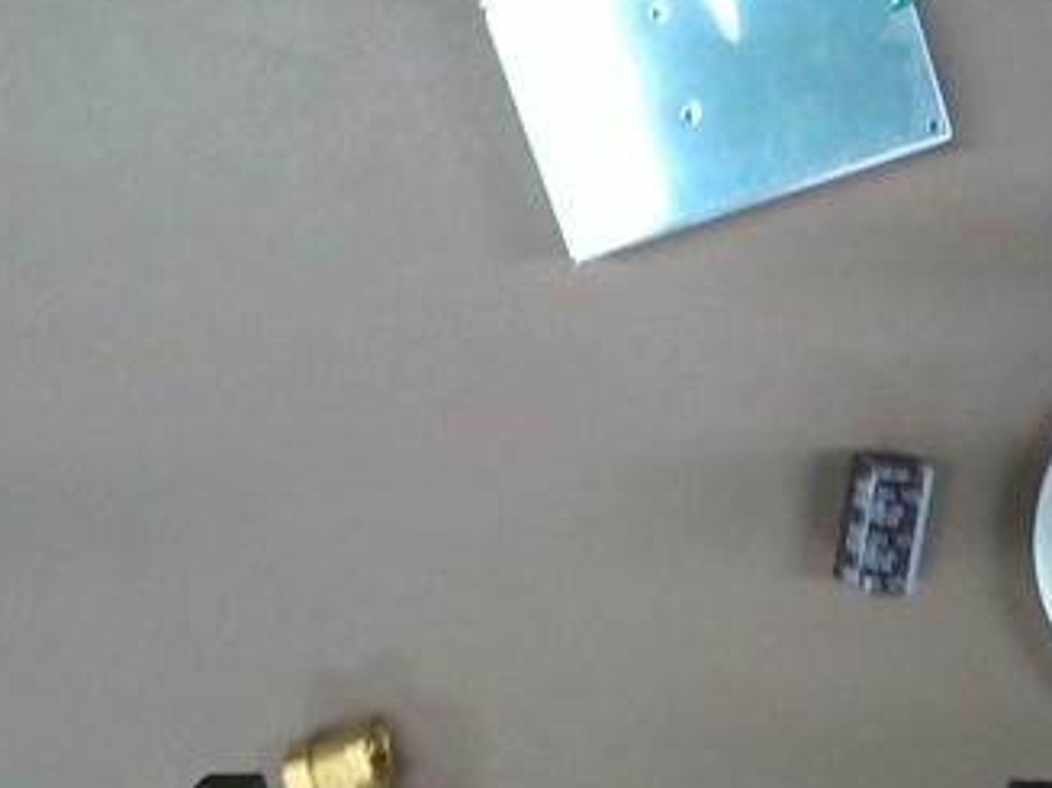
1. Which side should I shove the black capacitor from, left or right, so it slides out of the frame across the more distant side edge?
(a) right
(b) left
a
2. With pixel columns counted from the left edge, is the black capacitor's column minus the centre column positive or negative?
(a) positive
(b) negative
a
